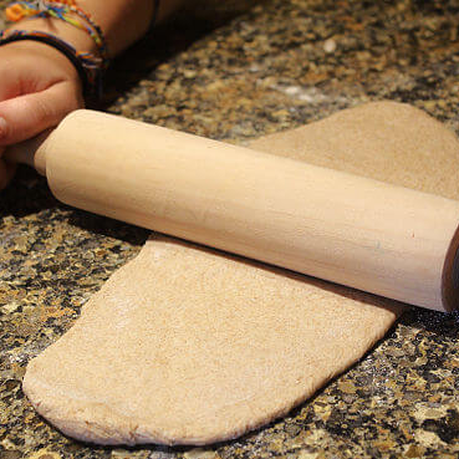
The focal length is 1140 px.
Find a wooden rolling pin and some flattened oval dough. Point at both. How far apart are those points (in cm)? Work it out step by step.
Wooden rolling pin: at (273, 210), depth: about 64.9 cm
Flattened oval dough: at (235, 311), depth: about 64.5 cm
Gap in the image plane: about 6.1 cm
Depth gap = 64.9 - 64.5 = 0.4 cm
Total distance = sqrt(gap in the image plane^2 + depth gap^2) = sqrt(6.1^2 + 0.4^2) = 6.1 cm
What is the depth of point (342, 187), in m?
0.65
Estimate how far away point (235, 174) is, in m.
0.66
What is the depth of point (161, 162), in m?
0.68
